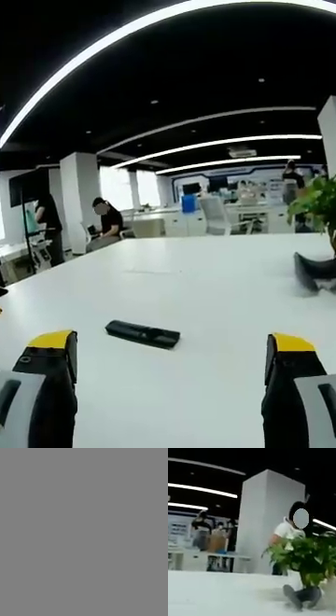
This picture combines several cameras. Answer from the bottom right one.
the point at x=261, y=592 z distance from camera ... 83.2 centimetres
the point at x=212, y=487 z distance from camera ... 488.7 centimetres
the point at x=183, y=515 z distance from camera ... 483.4 centimetres
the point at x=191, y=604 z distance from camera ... 54.5 centimetres
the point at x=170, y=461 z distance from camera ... 341.5 centimetres
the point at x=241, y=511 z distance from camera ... 390.6 centimetres
